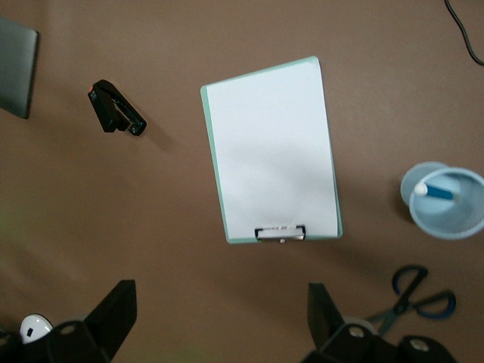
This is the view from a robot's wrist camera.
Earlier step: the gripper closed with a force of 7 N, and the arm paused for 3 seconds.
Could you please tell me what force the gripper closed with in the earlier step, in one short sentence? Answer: The gripper closed with a force of 7 N.
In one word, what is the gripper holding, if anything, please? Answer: Nothing
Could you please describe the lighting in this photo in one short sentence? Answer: The lighting is rather dim, with soft shadows on the table.
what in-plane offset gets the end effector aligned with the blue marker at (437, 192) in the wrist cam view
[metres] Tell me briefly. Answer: 0.302 m right and 0.014 m up, roughly.
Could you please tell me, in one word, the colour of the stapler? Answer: Black
